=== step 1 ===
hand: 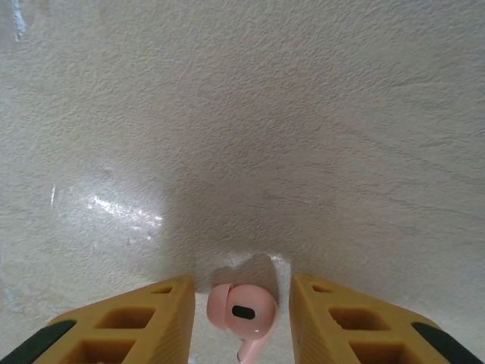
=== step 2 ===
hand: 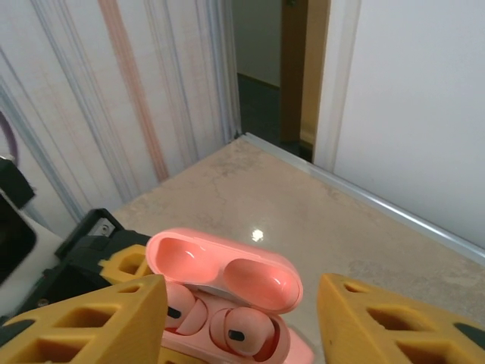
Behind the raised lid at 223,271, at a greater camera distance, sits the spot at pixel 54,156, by 49 cm.
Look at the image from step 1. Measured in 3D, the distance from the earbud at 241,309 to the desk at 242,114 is 6 cm.
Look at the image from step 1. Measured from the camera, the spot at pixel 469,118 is 7 cm away.
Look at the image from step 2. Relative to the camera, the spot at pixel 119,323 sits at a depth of 6 cm.
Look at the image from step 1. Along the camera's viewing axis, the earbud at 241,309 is 9 cm out.
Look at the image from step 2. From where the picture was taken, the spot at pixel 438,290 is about 48 cm away.
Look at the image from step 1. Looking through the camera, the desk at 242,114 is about 8 cm away.
